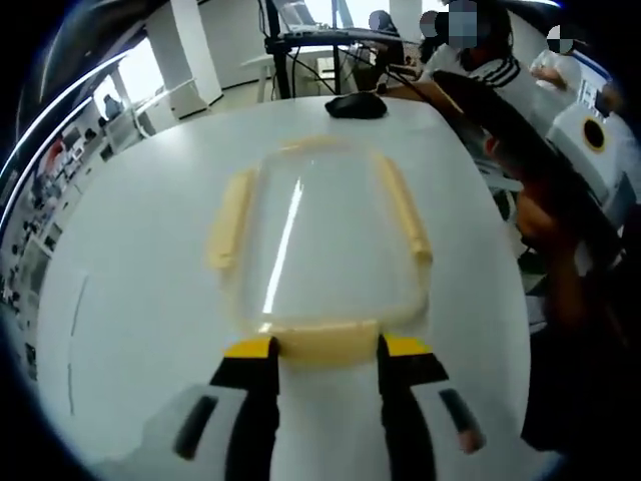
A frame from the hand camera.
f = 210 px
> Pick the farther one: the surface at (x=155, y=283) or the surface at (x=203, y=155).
surface at (x=203, y=155)
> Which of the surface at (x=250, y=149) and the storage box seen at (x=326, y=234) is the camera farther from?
surface at (x=250, y=149)
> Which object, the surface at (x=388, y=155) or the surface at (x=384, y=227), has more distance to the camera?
surface at (x=388, y=155)
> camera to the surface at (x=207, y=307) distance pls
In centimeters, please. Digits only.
14.0
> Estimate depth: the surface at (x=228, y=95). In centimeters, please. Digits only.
291.0
